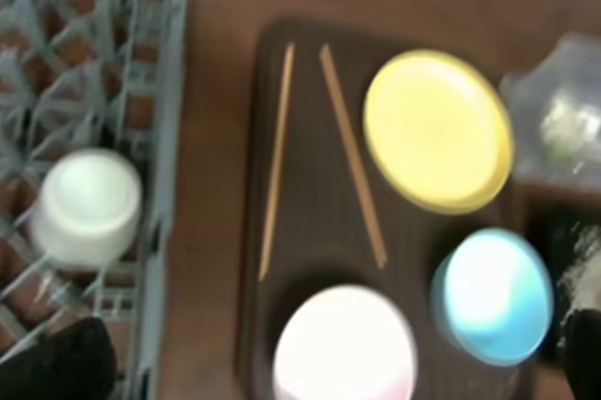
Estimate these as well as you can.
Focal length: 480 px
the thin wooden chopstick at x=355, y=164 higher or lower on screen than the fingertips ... higher
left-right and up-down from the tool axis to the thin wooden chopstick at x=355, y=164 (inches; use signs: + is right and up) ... [+0.9, -5.4]
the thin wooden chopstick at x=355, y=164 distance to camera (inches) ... 19.4
